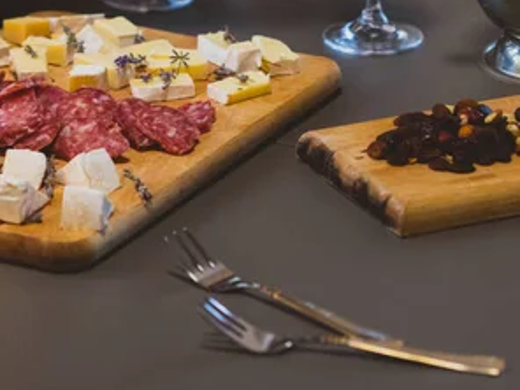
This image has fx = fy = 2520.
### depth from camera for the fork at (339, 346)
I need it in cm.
approximately 123 centimeters

